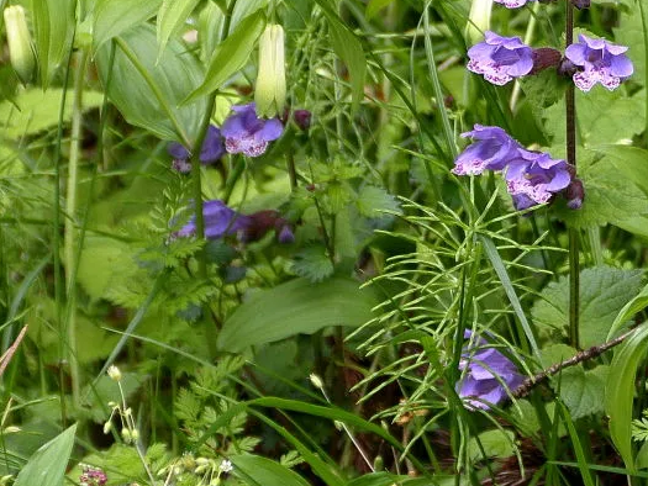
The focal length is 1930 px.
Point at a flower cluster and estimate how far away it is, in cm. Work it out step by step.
Position in the image: (519, 168)
Opposite edges: (463, 135), (581, 197)
Size in the image = √((581 - 463)² + (197 - 135)²) = 133 px
Real size ≈ 4.0 cm
Depth = focal length · real size / size in the image = 1930 · 4.0 / 133 = 58.0 cm
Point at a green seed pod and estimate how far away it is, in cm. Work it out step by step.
Position in the image: (270, 72)
Opposite edges: (269, 117), (273, 24)
Size in the image = √((273 - 269)² + (117 - 24)²) = 93 px
Real size ≈ 2.7 cm
Depth = focal length · real size / size in the image = 1930 · 2.7 / 93 = 56.0 cm
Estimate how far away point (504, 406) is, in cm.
58.5
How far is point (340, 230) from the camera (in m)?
0.65
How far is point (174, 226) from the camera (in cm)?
64.0
